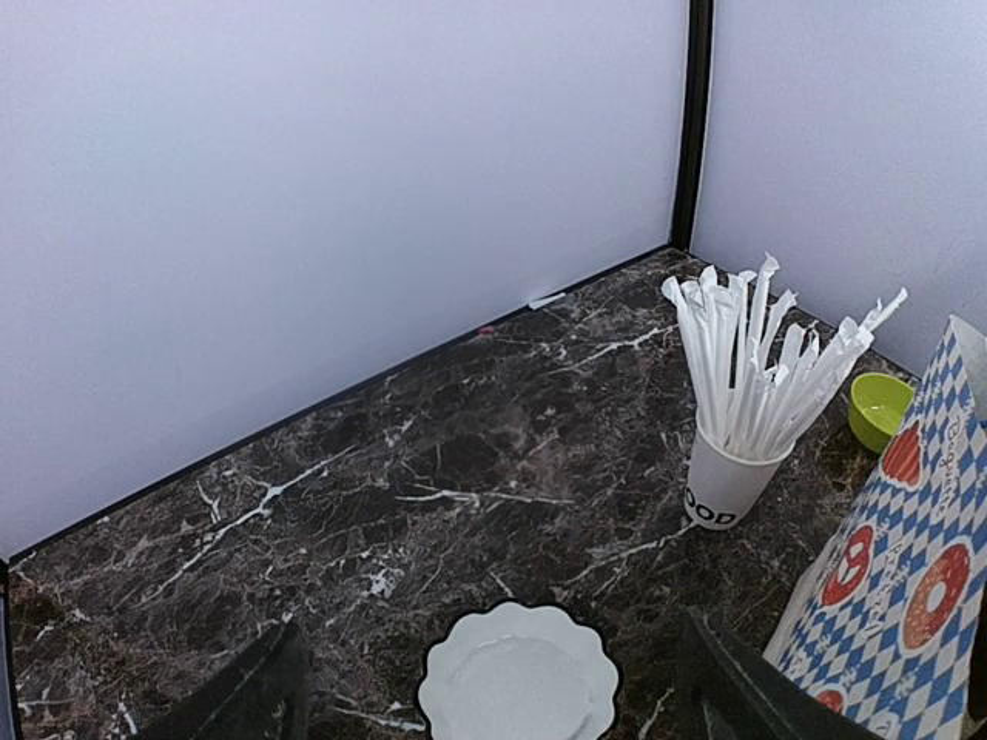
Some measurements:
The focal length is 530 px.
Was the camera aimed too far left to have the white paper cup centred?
Yes

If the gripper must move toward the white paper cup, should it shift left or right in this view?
Right

